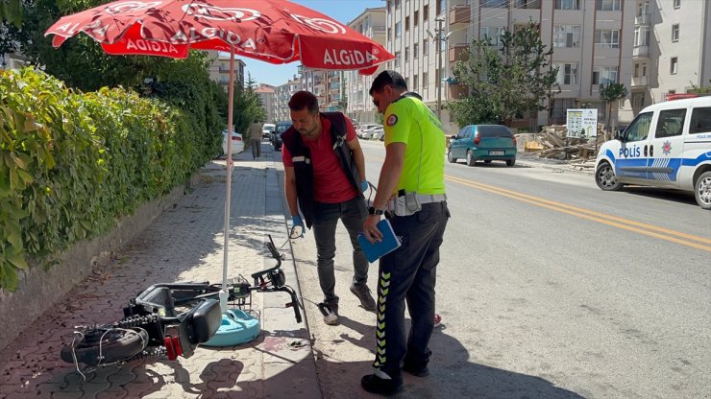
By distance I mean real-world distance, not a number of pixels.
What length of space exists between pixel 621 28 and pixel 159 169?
52717 mm

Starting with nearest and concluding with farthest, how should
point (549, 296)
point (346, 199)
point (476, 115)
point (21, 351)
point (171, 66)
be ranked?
point (21, 351) < point (346, 199) < point (549, 296) < point (171, 66) < point (476, 115)

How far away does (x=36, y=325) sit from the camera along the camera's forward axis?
4512mm

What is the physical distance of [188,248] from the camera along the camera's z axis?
7.49m

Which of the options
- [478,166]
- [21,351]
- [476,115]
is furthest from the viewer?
[476,115]

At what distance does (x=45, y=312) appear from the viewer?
4766 millimetres

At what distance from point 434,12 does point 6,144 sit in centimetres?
5449

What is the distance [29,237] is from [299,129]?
2.02 metres

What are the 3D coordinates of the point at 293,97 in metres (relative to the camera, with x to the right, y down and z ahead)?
(-0.46, -0.76, 4.46)

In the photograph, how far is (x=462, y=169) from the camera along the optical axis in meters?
22.7

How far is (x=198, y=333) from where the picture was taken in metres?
3.67

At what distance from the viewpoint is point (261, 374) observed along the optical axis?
397cm

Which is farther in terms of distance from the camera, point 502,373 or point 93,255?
point 93,255

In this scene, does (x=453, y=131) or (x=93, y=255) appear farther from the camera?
(x=453, y=131)

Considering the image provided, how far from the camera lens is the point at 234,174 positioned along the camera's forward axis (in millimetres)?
18547

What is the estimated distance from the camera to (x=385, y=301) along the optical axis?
12.5 feet

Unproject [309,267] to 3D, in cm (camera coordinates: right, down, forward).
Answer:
(-57, 84, 745)

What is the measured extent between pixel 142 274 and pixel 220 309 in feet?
8.17

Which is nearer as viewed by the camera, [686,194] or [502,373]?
[502,373]

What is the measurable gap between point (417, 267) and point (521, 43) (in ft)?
136

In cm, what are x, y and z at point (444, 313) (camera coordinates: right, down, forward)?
(82, 105, 552)

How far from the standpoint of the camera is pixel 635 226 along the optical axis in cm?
969

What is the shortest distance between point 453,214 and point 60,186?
26.3 ft
